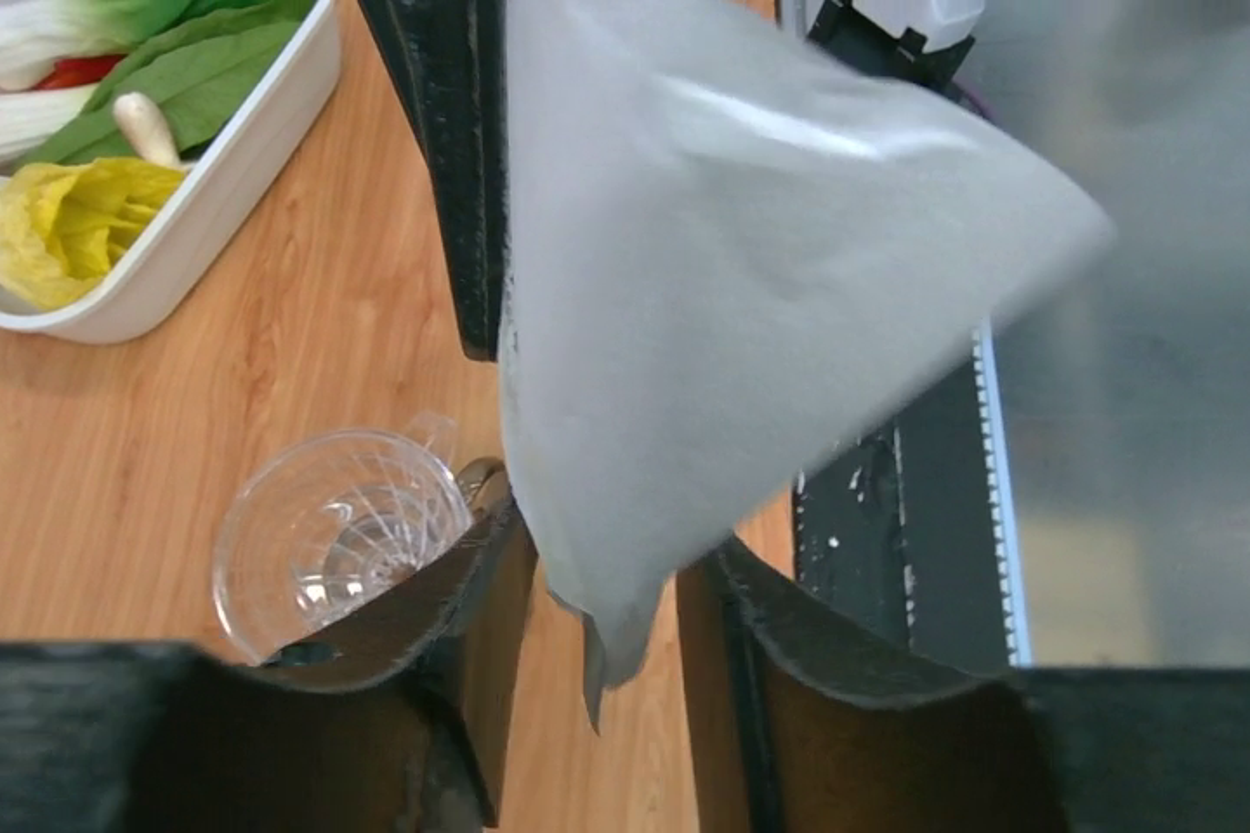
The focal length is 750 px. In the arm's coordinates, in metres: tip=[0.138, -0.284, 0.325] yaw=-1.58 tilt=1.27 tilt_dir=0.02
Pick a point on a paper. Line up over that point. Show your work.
Paper: pixel (780, 226)
Spot straight below the gripper: (600, 511)
Error right in the image ≈ 0.025 m
Error up in the image ≈ -0.003 m
Image right, in the arm's axes = (cos(yaw), sin(yaw)) = (cos(-1.58), sin(-1.58)) = (-0.009, -1.000)
Image up, in the arm's axes = (-sin(yaw), cos(yaw)) = (1.000, -0.009)
Move = error right × image right + error up × image up = 0.025 × (-0.009, -1.000) + (-0.003) × (1.000, -0.009) = (-0.003, -0.025) m
New position = tip + move = (0.138, -0.284) + (-0.003, -0.025) = (0.135, -0.309) m
Length of the move = √((-0.003)² + (-0.025)²) = 0.025 m
Lined up already (within 0.02 m)? 0.025 ≥ 0.02, so no
